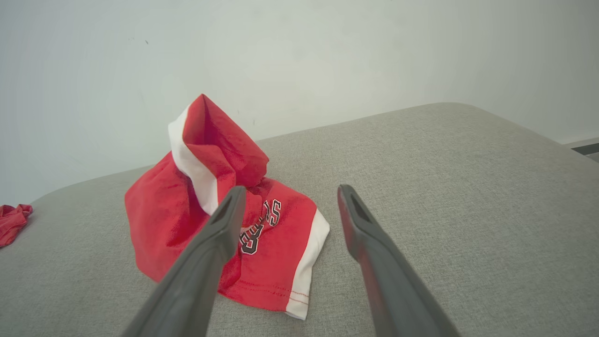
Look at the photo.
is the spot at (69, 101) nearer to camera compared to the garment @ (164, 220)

no

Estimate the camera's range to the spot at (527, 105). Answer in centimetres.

59.0 centimetres

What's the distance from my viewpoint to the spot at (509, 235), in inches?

7.3 inches

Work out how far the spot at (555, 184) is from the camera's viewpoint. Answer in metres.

0.217 metres

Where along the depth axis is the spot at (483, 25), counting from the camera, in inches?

19.7 inches

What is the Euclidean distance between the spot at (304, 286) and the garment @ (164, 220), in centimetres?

12.7 centimetres

